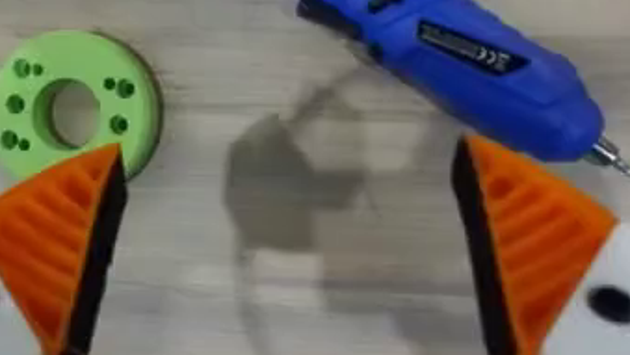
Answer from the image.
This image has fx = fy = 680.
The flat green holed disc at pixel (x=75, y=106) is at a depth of 36.5 cm.
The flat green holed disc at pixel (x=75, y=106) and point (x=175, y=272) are 10.6 cm apart.
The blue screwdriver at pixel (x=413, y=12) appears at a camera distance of 30.9 cm.
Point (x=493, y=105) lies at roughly 31.7 cm from the camera.
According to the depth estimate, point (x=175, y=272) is 37.3 cm from the camera.
